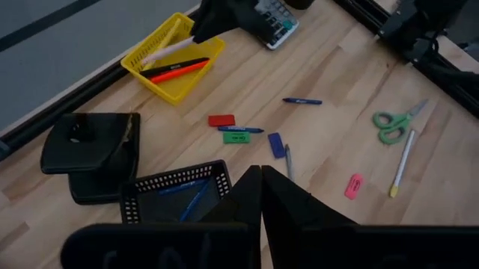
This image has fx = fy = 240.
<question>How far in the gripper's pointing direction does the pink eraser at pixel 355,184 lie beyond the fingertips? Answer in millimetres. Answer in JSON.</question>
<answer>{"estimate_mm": 312}</answer>
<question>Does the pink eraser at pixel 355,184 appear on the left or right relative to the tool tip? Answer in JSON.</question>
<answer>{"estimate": "right"}</answer>
